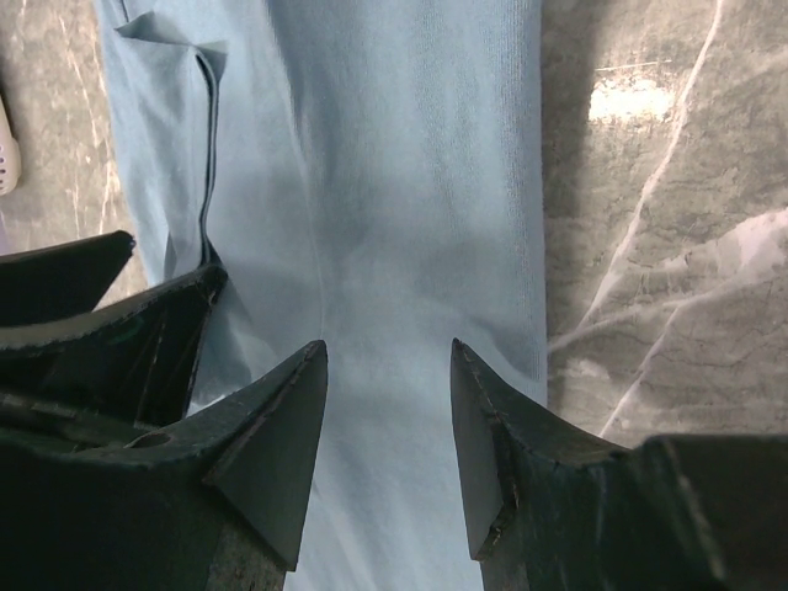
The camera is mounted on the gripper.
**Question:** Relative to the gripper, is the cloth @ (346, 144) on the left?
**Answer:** Yes

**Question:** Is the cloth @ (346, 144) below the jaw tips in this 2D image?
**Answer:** No

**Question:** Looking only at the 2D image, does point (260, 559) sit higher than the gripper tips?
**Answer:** No

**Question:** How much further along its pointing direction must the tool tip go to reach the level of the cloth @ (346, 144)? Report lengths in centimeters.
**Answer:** 7.1 cm

